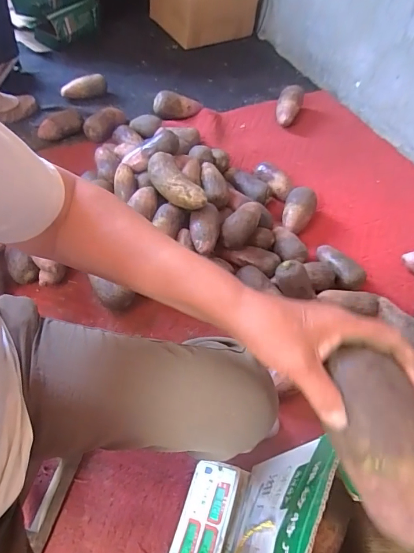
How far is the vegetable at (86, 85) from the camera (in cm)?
134.5
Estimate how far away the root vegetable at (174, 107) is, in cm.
131.1
